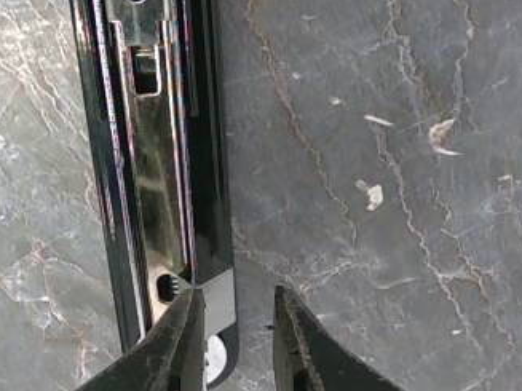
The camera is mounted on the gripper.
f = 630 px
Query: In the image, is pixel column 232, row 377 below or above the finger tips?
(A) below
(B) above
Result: A
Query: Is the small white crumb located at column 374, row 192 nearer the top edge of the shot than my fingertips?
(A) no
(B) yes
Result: B
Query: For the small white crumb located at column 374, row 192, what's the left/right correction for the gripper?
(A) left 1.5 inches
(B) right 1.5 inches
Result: B
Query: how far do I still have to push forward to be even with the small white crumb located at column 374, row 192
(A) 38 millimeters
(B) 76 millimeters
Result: A
